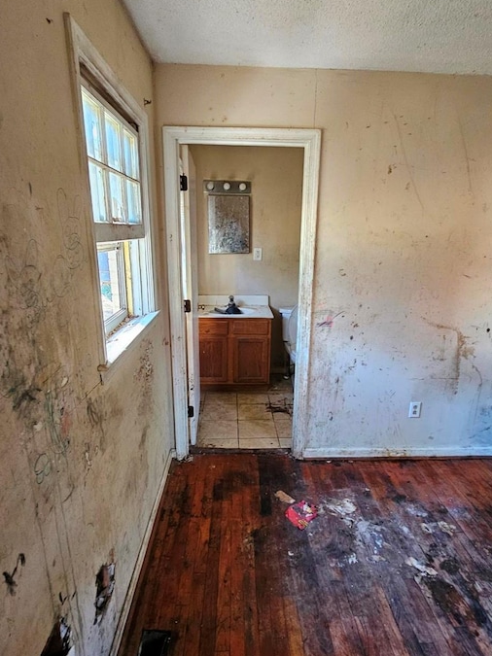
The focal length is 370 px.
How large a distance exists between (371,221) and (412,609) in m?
1.93

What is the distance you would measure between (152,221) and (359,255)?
1.23 meters

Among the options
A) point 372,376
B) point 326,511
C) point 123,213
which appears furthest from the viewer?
point 372,376

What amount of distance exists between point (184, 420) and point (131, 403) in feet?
3.00

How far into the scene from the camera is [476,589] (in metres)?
1.59

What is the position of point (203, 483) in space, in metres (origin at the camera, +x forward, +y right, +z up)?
(2.26, -0.26, -0.96)

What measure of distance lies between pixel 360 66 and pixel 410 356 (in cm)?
170

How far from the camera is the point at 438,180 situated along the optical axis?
2.14 m

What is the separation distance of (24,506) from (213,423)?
2.22 m

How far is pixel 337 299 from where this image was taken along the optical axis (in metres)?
2.29

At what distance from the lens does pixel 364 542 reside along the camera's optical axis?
1831 mm

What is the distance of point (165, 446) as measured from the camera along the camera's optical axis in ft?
7.59

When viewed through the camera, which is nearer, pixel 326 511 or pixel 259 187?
pixel 326 511

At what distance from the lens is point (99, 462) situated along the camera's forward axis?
1.20 meters

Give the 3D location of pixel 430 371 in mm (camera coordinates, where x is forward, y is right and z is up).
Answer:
(2413, 1219, -290)

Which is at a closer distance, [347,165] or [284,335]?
[347,165]

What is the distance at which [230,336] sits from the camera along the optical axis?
132 inches

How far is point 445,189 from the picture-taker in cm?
215

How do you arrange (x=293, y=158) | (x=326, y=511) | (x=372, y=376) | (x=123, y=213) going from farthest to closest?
(x=293, y=158) → (x=372, y=376) → (x=326, y=511) → (x=123, y=213)

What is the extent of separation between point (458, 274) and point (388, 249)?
0.48 meters

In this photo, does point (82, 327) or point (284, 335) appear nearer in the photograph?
point (82, 327)

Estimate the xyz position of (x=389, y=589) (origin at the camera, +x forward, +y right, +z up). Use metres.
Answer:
(1.59, 0.63, -1.14)

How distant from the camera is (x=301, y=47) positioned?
1773mm
